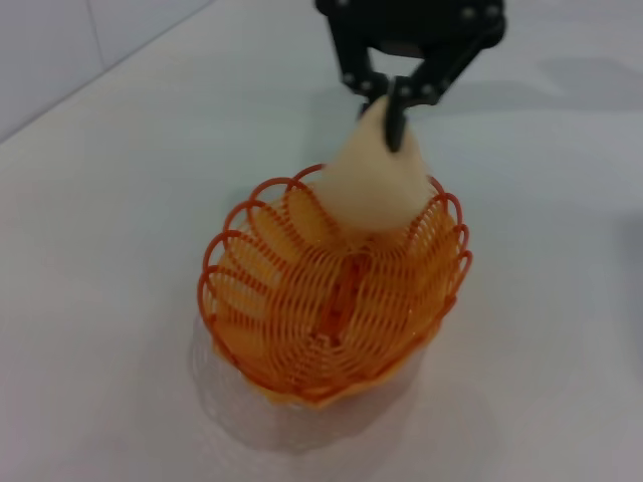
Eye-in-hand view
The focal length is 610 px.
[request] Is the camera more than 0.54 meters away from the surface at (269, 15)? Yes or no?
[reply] Yes
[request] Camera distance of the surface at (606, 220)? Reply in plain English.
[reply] 0.409 meters or so.
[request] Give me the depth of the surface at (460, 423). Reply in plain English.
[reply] Looks like 0.287 meters.
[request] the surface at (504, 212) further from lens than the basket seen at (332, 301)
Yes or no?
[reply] Yes
